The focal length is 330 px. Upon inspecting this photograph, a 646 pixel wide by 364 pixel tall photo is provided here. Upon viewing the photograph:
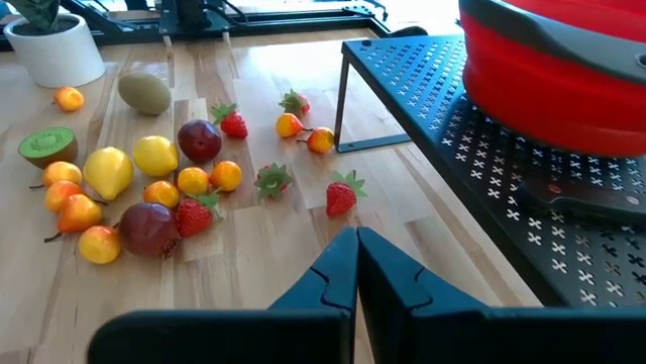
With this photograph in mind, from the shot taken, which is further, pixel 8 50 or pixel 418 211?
pixel 8 50

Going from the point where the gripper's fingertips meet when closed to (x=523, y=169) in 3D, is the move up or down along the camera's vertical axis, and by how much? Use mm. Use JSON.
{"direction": "up", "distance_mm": 27}

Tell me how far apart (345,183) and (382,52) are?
0.435ft

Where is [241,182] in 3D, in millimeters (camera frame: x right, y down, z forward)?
(-99, 0, 366)

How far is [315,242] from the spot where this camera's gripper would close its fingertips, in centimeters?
21.2

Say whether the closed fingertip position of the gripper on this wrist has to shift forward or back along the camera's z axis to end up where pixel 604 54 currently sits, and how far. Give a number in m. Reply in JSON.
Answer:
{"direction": "forward", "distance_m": 0.022}

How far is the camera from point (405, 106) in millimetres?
241

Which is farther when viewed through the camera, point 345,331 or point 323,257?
point 323,257

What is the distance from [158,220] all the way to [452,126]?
0.810ft

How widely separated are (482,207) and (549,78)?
77 mm

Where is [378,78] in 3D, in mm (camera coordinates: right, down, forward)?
(40, -87, 272)

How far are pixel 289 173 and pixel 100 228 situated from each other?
0.19 metres

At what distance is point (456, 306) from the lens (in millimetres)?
57

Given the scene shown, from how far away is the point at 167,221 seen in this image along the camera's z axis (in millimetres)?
282

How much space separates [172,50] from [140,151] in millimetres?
333

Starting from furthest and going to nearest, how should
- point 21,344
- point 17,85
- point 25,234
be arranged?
point 17,85 > point 25,234 > point 21,344

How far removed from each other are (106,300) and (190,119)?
0.26 meters

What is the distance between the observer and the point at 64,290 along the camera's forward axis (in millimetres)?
266

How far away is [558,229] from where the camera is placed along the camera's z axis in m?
0.17

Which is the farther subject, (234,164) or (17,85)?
(17,85)

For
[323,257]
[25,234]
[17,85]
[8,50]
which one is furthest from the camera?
[8,50]

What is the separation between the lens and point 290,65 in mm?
575

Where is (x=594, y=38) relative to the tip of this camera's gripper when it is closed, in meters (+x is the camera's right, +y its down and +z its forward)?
(0.101, -0.079, 0.028)

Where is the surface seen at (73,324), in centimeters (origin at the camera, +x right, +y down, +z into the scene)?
(-19.8, 10.8, 24.9)

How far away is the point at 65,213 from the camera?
0.960ft

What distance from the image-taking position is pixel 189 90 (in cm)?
49.7

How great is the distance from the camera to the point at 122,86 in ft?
1.38
